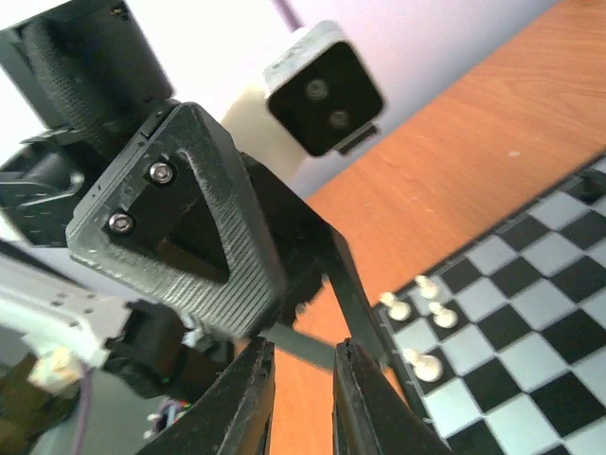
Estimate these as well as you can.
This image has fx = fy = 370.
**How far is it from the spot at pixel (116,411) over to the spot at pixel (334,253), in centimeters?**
Approximately 60.1 centimeters

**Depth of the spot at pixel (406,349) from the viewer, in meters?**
Approximately 0.316 meters

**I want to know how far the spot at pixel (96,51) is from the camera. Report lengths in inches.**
Approximately 6.6 inches

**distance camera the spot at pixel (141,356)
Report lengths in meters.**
Approximately 0.382 meters

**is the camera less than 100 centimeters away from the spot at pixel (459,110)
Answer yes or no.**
Yes

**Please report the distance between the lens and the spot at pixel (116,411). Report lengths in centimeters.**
Approximately 59.4 centimeters

